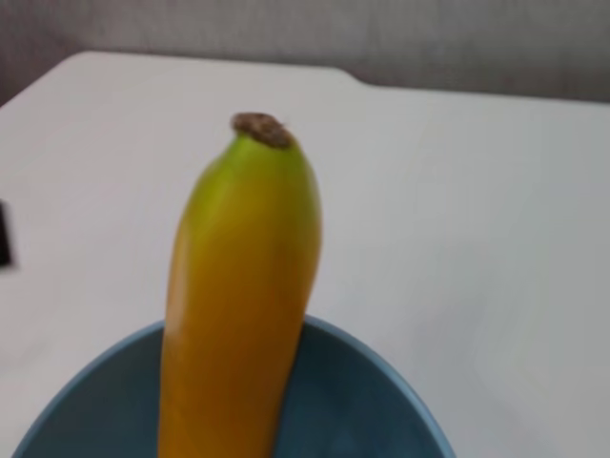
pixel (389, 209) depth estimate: 39.6 centimeters
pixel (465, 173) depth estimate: 40.4 centimeters
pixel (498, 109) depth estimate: 44.4 centimeters
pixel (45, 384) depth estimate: 33.7 centimeters
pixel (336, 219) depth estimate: 40.0 centimeters
